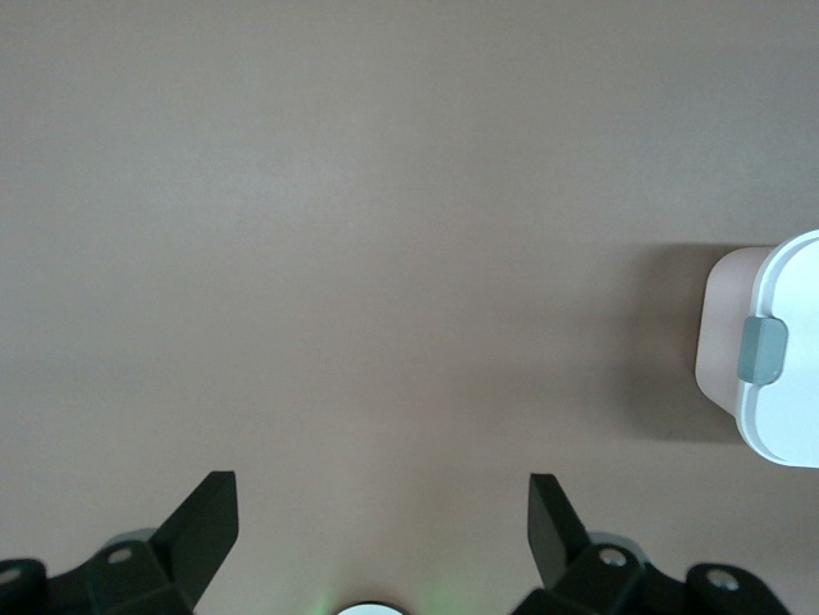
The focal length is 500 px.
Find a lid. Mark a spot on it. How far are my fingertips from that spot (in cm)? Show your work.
Where the fingertips would meet: pixel (382, 500), depth ≈ 16.4 cm
Lid: pixel (777, 406), depth ≈ 48.4 cm
Ahead = object depth - fingertip depth = 48.4 - 16.4 = 32.0 cm
Right of the fingertips ≈ 36.9 cm
Down from the fingertips ≈ 3.0 cm
Straight-line distance = √(ahead² + right² + down²) = √(32.0² + 36.9² + 3.0²) = 48.9 cm
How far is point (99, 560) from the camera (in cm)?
10.4
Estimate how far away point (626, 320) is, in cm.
63.2
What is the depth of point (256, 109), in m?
0.602
